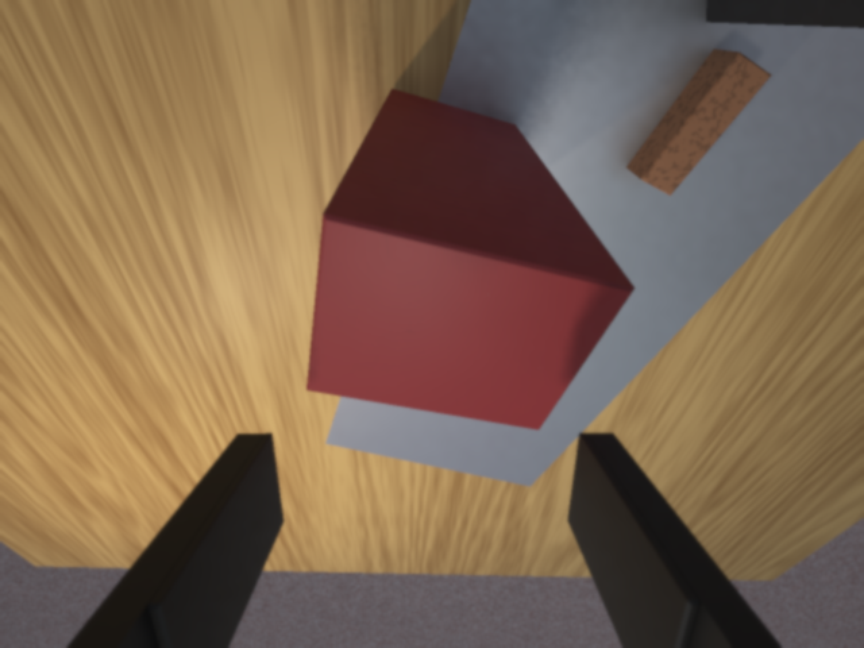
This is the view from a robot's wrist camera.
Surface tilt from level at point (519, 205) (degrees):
90°
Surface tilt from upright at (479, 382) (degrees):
90°
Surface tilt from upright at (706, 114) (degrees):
90°
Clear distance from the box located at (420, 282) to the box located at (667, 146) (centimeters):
7.0 cm
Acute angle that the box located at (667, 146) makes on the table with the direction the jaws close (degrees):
66°
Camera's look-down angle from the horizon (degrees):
52°
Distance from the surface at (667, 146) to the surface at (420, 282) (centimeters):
18.9 cm
